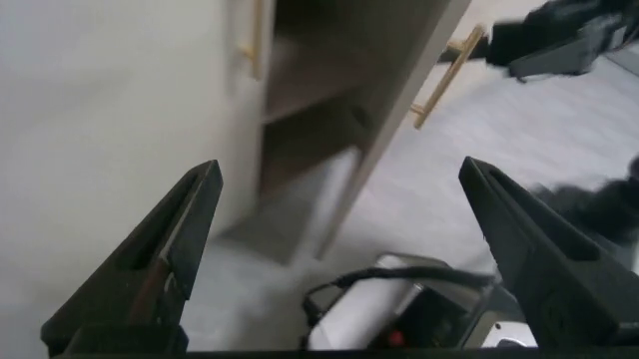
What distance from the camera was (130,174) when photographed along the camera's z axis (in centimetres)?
41.6

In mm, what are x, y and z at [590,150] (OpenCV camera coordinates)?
(1234, -153, 1462)

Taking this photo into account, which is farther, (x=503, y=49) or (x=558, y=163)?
(x=558, y=163)

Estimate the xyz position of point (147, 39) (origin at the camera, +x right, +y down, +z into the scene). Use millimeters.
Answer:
(-158, -133, 299)

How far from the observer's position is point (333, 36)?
2.363 ft

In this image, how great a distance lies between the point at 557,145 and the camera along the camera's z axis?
1.412 m

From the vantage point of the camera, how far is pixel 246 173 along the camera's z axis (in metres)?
0.622

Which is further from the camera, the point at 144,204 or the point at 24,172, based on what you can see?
the point at 144,204

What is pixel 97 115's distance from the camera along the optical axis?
32.2 centimetres

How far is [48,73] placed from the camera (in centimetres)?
26.3

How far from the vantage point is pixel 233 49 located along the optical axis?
378 mm

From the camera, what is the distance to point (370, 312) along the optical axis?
1.857 feet

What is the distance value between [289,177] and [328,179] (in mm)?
176

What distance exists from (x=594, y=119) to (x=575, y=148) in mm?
326

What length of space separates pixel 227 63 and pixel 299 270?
576 mm

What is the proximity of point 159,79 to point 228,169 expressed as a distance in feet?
0.794

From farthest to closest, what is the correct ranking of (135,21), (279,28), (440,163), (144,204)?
(440,163) > (279,28) > (144,204) > (135,21)

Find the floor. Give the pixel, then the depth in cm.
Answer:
(419, 199), 103.6 cm
